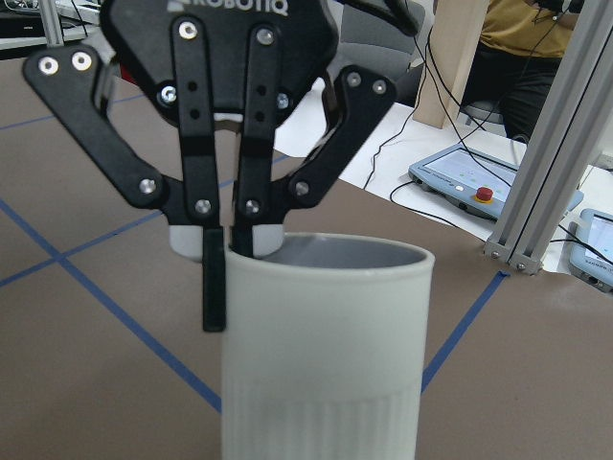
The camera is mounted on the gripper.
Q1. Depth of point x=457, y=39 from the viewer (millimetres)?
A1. 1100 mm

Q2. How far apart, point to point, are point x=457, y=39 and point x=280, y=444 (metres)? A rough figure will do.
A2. 1.16 m

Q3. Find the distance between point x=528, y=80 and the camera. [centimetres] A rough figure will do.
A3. 142 cm

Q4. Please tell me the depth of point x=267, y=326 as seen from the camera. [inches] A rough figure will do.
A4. 6 in

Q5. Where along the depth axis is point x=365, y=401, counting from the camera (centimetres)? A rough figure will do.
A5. 15 cm

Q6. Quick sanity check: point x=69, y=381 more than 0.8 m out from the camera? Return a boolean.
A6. false

